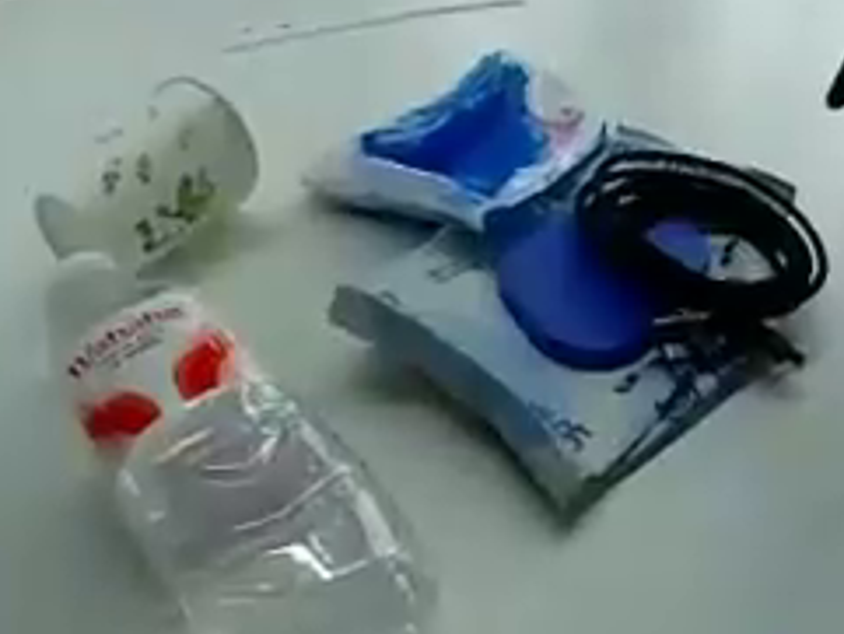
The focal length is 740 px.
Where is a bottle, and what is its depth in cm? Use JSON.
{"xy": [278, 544], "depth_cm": 16.3}
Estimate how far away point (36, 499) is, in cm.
22.9
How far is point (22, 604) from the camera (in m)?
0.199
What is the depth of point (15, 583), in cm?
20.4
